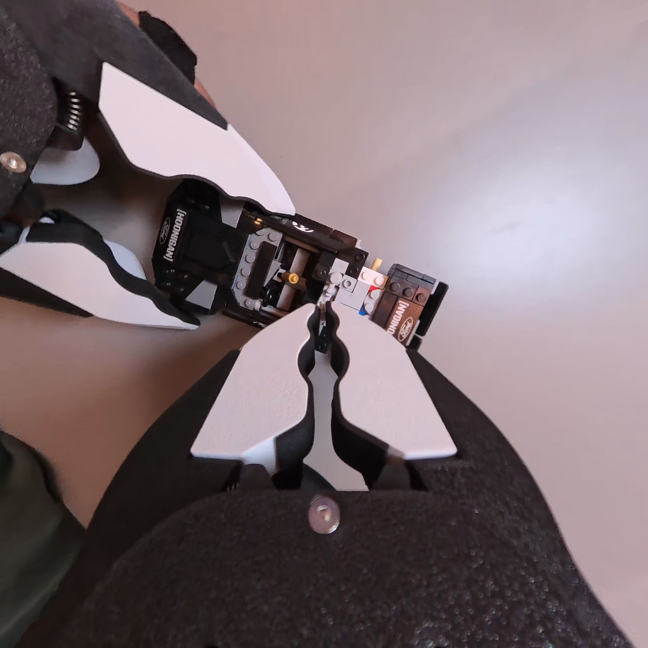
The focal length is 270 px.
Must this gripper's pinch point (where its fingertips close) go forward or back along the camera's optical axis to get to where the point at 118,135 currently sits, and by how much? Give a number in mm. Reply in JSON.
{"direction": "back", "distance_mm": 47}

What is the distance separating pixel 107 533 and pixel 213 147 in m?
0.129

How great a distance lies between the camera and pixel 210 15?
152 millimetres

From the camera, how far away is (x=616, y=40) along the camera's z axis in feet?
0.482

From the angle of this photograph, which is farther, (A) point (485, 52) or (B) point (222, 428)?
(A) point (485, 52)

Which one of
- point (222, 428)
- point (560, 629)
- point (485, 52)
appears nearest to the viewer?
point (560, 629)

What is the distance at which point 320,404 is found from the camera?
0.197 meters

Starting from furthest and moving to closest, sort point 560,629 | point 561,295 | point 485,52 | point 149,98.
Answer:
point 561,295
point 485,52
point 149,98
point 560,629

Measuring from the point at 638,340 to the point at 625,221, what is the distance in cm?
7.8

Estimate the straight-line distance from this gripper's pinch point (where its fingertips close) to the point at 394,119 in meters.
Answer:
0.120

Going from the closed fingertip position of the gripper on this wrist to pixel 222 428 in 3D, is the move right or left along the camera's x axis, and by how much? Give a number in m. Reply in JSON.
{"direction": "left", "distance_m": 0.025}

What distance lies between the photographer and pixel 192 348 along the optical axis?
0.632 ft

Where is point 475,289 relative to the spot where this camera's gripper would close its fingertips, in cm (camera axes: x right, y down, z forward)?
(9.8, -1.5, 3.2)

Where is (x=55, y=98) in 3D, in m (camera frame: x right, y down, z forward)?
(-0.082, -0.069, 0.083)

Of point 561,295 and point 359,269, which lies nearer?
point 359,269

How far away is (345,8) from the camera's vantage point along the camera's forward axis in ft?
0.490

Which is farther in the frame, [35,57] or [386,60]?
[386,60]

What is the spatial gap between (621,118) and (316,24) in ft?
0.590

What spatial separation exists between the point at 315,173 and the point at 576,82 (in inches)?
6.02

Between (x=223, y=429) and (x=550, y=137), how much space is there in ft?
0.739

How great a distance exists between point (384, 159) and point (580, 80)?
4.45 inches

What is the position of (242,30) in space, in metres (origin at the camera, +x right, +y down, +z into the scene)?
(-0.046, -0.166, 0.153)

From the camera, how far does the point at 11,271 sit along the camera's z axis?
109 mm

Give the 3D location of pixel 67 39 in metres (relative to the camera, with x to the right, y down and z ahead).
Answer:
(-0.075, -0.083, 0.079)

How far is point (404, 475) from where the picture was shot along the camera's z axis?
0.059 metres

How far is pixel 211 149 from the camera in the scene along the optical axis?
0.114m

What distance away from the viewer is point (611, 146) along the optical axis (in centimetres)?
15.7
